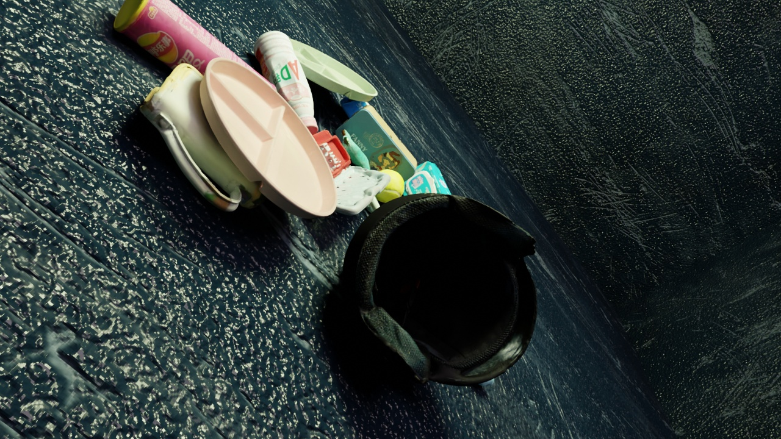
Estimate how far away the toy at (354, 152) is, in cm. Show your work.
Edge pixels: (342, 131), (370, 169)
True size ≈ 9.0 cm
Size in pixels = √((370 − 342)² + (169 − 131)²) = 47 px
Focal length ≈ 560 px
Distance = focal length × true size ÷ size in pixels = 560 × 9.0 ÷ 47 = 107.2 cm
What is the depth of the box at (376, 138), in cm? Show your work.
Edge pixels: (350, 116), (408, 179)
True size ≈ 17.2 cm
Size in pixels = √((408 − 350)² + (179 − 116)²) = 86 px
Distance = focal length × true size ÷ size in pixels = 560 × 17.2 ÷ 86 = 112.0 cm
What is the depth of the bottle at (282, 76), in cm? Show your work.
Edge pixels: (268, 31), (312, 133)
True size ≈ 19.0 cm
Size in pixels = √((312 − 268)² + (133 − 31)²) = 111 px
Distance = focal length × true size ÷ size in pixels = 560 × 19.0 ÷ 111 = 95.9 cm
